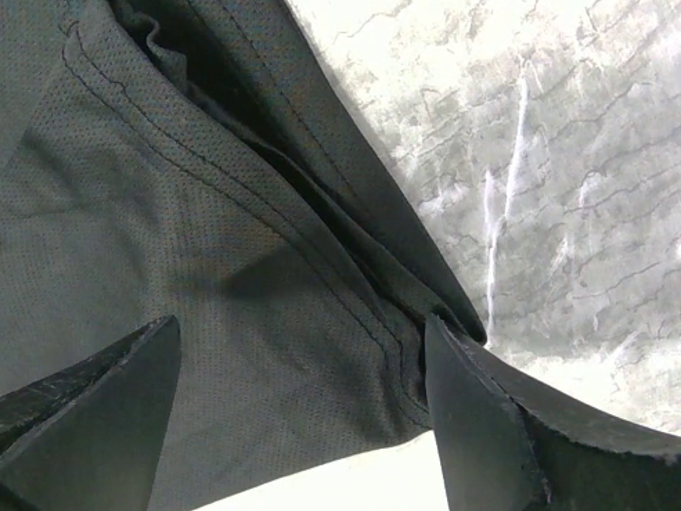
> What's farther from the viewpoint: point (654, 47) or point (233, 231)?
I think point (233, 231).
> I'd like the distance from the camera to point (197, 85). Give it in metres. No need to be exact.
About 0.14 m.
> Point (339, 39) is how far from the camera, in metres? No need to be exact.
Maybe 0.13 m.
> distance from point (339, 39) to point (648, 276), in metres? No need to be exact.
About 0.09 m, straight-line.
> How far from the camera would you say point (375, 416) is, in metres? No need to be exact.
0.17 m from the camera.
> Depth reading at point (648, 276), in metres? No need to be exact.
It's 0.14 m away.
> How much distance separates the camera from point (110, 180), in metres? No need to be exact.
It's roughly 0.15 m from the lens.
